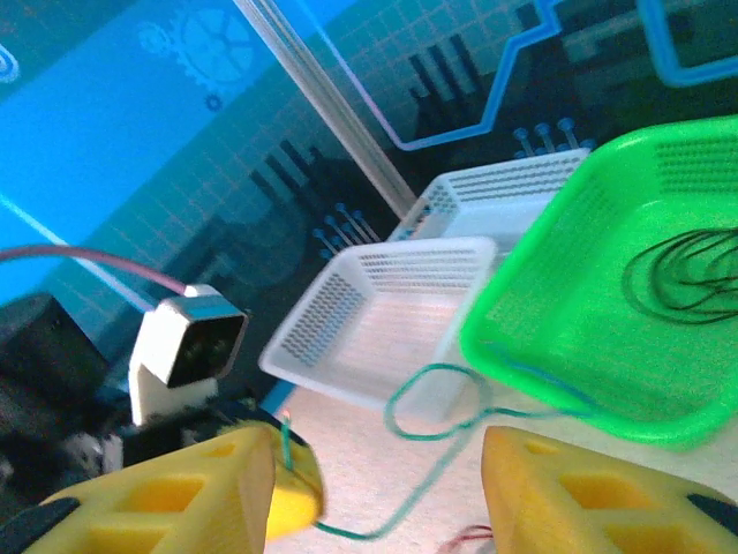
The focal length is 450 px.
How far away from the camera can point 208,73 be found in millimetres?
754

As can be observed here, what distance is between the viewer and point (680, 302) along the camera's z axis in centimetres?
47.0

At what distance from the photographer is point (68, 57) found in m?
0.642

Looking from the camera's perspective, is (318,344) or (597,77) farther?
(318,344)

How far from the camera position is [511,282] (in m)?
0.528

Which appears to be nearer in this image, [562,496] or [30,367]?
[562,496]

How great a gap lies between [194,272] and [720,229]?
2.431ft

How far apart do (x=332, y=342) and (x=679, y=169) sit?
22.17 inches

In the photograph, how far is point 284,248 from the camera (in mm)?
858

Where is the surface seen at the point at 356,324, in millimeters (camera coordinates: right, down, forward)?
(-25, 77, 812)

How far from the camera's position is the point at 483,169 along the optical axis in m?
0.777

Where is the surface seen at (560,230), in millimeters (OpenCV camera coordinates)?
(236, -64, 557)

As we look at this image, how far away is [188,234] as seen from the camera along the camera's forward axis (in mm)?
757

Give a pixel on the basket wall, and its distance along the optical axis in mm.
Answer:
(554, 346), 530 mm

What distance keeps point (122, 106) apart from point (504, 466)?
789mm

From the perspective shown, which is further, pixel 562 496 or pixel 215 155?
pixel 215 155

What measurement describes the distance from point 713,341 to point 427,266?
0.374 m

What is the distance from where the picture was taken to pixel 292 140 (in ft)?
2.787
